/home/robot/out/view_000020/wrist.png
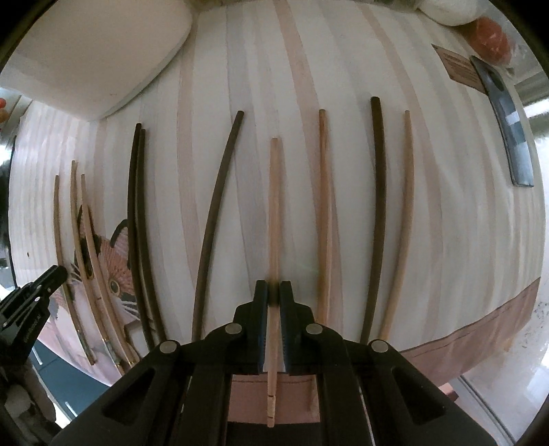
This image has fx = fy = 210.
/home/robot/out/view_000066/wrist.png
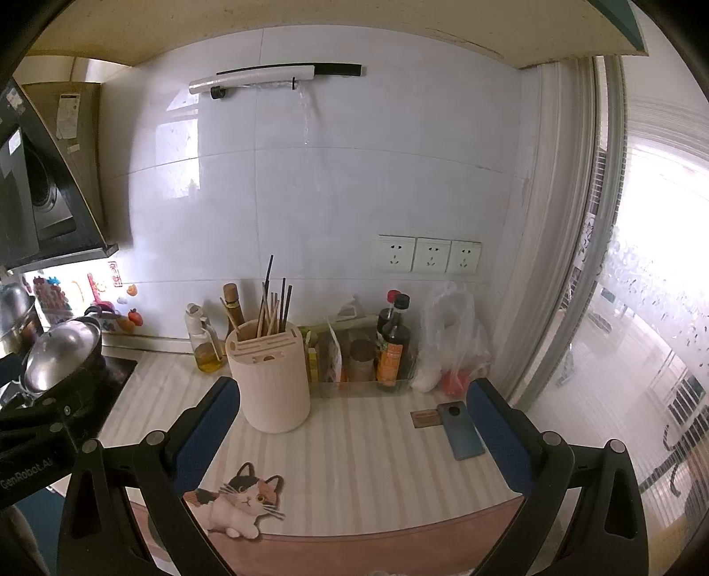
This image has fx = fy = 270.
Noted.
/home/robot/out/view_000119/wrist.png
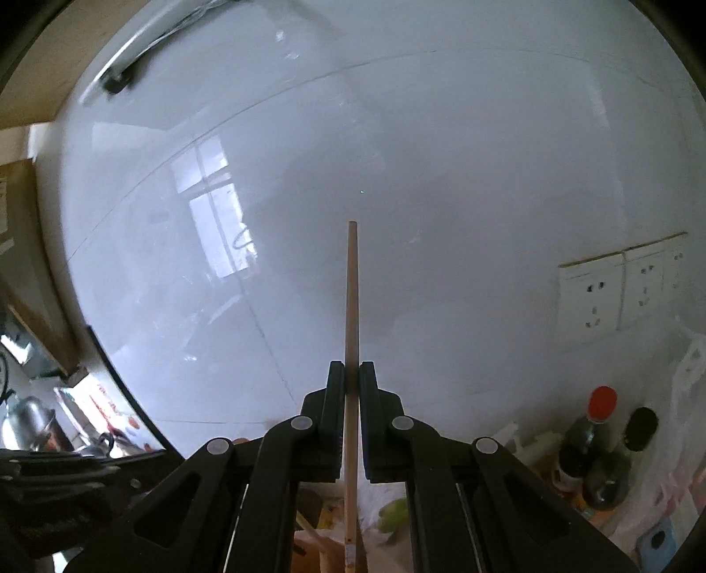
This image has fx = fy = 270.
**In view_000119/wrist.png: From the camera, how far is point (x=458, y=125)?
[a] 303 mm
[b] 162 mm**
[b]

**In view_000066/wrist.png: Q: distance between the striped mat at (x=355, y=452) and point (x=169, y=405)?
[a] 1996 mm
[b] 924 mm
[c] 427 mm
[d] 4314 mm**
[c]

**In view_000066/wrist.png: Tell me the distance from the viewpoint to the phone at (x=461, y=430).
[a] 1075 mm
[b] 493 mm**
[b]

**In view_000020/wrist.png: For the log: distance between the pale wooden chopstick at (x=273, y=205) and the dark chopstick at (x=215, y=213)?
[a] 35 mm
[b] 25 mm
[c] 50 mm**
[a]

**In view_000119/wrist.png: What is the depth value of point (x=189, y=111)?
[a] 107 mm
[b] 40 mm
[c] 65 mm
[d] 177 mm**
[d]

